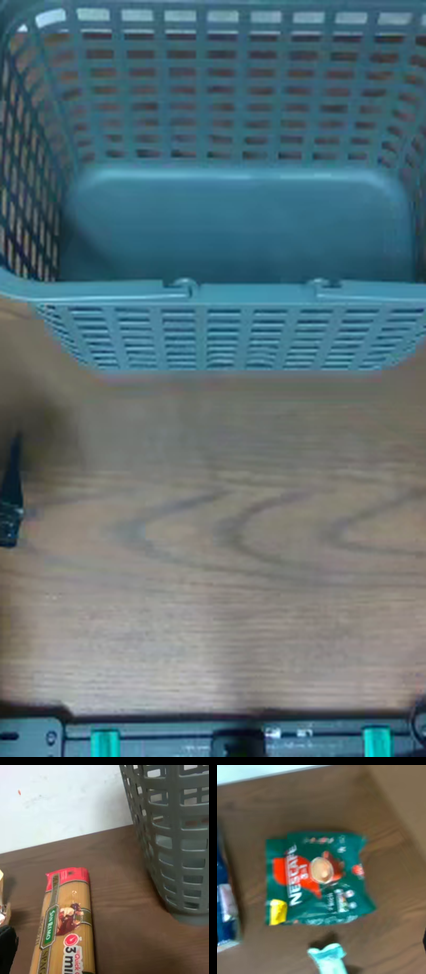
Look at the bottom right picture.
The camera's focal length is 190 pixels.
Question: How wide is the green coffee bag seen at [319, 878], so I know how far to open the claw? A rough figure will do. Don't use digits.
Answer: twenty-two centimetres

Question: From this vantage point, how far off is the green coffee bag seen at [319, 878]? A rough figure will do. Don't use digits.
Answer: thirty-nine centimetres

